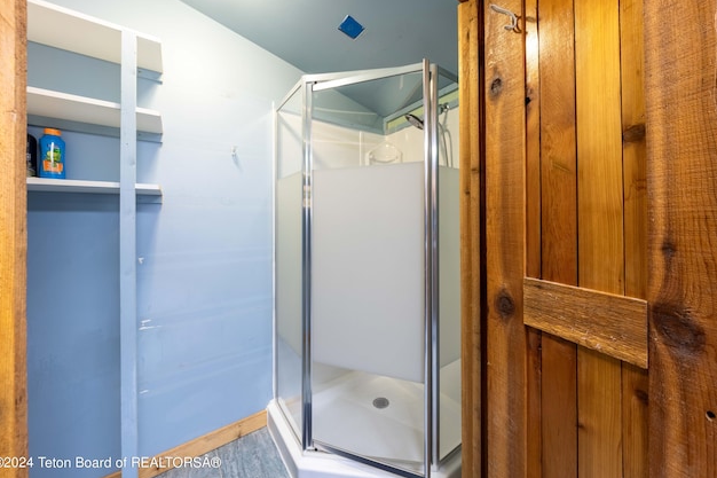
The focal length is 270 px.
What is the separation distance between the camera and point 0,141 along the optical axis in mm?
352

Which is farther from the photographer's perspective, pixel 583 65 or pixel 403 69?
pixel 403 69

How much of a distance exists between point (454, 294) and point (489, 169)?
2.37 ft

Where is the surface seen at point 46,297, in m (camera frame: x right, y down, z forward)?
(-1.28, 0.24, 1.11)

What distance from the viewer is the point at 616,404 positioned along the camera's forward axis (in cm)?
46

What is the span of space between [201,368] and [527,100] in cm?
178

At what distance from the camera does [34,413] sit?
1.10m

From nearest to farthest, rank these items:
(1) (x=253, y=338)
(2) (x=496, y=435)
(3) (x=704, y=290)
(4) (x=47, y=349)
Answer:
(3) (x=704, y=290)
(2) (x=496, y=435)
(4) (x=47, y=349)
(1) (x=253, y=338)

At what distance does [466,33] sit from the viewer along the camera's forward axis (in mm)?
720

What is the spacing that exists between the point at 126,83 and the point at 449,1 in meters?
1.40

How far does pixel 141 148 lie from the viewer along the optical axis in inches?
51.1

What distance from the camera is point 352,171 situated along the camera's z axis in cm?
124

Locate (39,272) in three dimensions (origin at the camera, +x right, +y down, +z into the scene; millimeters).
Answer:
(-1290, 134, 1099)

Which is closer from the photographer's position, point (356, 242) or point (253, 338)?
point (356, 242)

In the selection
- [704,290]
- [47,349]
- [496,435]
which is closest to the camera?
[704,290]

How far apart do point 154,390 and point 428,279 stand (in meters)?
1.42

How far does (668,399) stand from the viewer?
380 millimetres

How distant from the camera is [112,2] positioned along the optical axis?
1196 mm

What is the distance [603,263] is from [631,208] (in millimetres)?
100

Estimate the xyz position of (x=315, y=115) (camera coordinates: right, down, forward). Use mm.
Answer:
(-232, -669, 1473)

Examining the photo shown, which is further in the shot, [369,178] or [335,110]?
[335,110]

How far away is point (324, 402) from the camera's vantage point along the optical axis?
1.65 meters

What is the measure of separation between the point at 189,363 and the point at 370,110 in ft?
5.89
